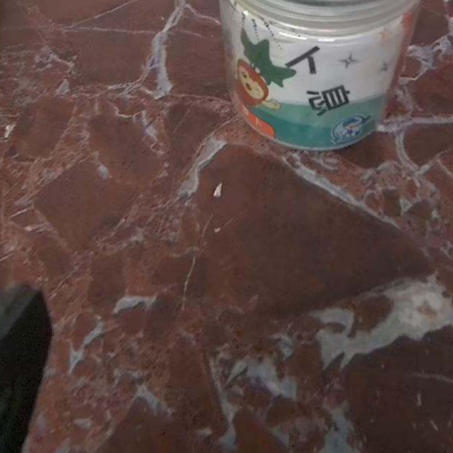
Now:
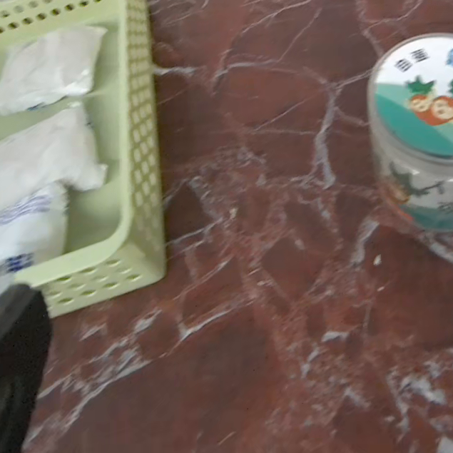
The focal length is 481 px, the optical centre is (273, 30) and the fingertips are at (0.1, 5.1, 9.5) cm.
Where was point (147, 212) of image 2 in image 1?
out of view
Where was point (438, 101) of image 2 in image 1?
out of view
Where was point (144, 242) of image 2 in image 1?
out of view
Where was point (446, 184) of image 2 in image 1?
[321, 51]
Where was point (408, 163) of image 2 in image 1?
[267, 14]
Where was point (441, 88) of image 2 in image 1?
out of view
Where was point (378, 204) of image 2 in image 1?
[229, 118]
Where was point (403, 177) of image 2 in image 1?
[260, 51]
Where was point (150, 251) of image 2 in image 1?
out of view
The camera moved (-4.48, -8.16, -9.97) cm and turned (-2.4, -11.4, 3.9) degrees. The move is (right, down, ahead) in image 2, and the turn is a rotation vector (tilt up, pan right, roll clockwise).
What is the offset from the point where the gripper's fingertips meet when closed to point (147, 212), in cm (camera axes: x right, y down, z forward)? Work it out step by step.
In image 1: out of view, so can't triangulate
Estimated depth ≈ 31.5 cm
Right of the camera ≈ -8.3 cm
Down from the camera ≈ 11.1 cm
Offset = (right, down, depth) - fingertips = (-8.3, 11.1, 31.5) - (0.1, 5.1, 9.5) = (-8.4, 6.0, 22.0) cm
Is that point where the fingertips would close? no
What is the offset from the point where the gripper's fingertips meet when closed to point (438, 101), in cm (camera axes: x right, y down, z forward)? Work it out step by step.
In image 1: out of view, so can't triangulate
Estimated depth ≈ 27.0 cm
Right of the camera ≈ 9.3 cm
Down from the camera ≈ 3.7 cm
Offset = (right, down, depth) - fingertips = (9.3, 3.7, 27.0) - (0.1, 5.1, 9.5) = (9.2, -1.4, 17.5) cm
Is that point where the fingertips would close? no
